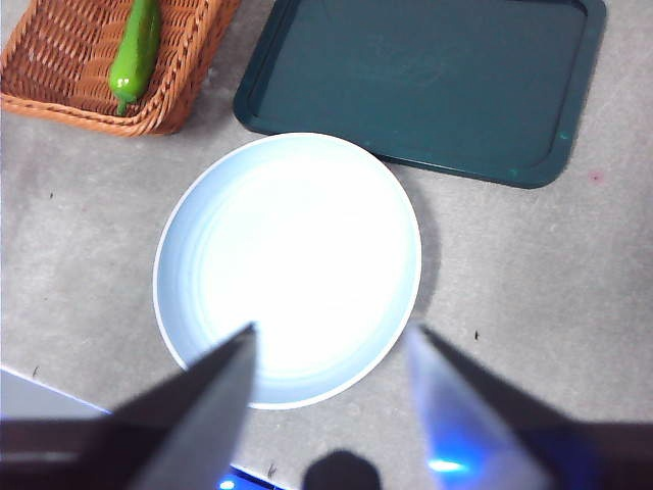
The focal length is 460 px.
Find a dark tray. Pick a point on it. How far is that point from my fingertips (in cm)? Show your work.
Where the fingertips would meet: at (334, 332), depth ≈ 13.4 cm
Dark tray: at (463, 87), depth ≈ 35.1 cm
Ahead = object depth − fingertip depth = 35.1 − 13.4 = 21.7 cm
Right of the fingertips ≈ 9.8 cm
Down from the fingertips ≈ -14.5 cm
Distance = √(ahead² + right² + down²) = √(21.7² + 9.8² + (-14.5)²) = 27.9 cm
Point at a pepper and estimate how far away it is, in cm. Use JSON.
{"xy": [135, 61], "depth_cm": 39.6}
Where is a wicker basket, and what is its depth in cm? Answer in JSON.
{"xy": [62, 46], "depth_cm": 43.0}
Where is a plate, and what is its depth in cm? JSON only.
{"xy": [293, 239], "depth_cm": 35.3}
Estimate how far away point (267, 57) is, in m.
0.405
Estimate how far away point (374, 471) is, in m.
0.292
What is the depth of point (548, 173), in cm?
31.4
